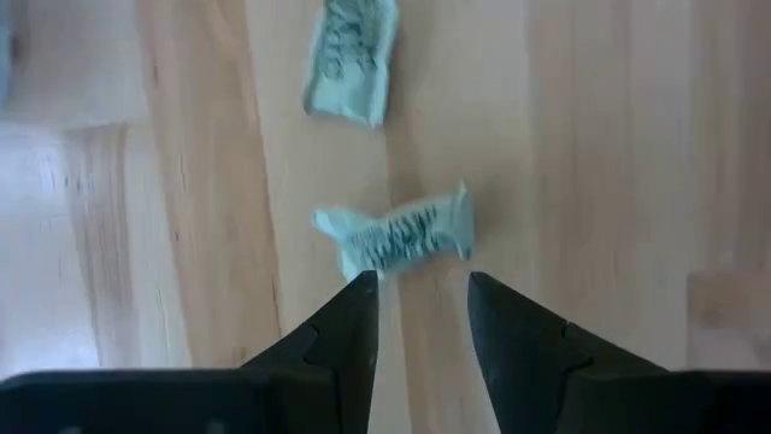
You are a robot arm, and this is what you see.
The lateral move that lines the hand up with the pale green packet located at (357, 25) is 2.0 centimeters to the left.
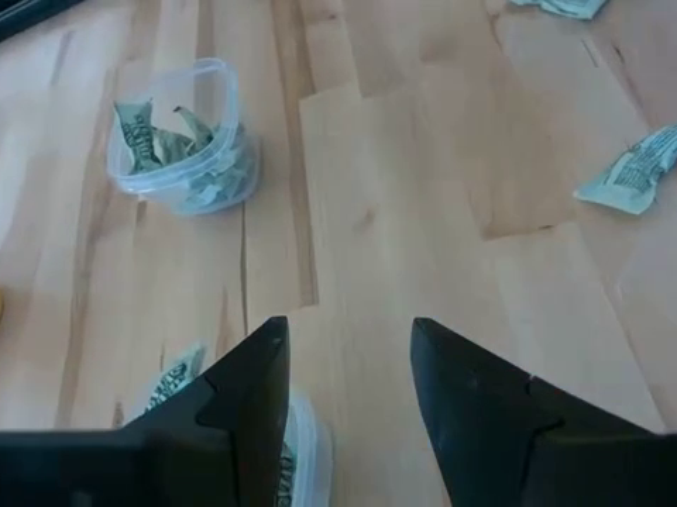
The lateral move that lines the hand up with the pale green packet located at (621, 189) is 13.2 centimeters to the right.
